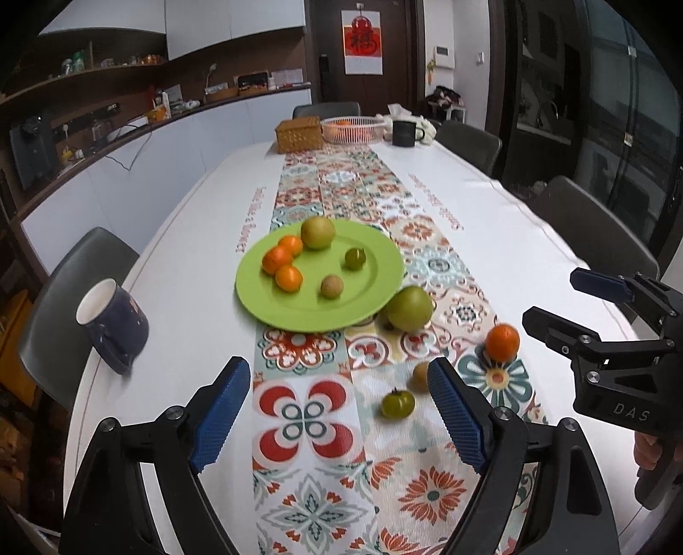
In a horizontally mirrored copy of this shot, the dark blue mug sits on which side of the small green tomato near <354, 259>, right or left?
right
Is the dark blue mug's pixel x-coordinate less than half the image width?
yes
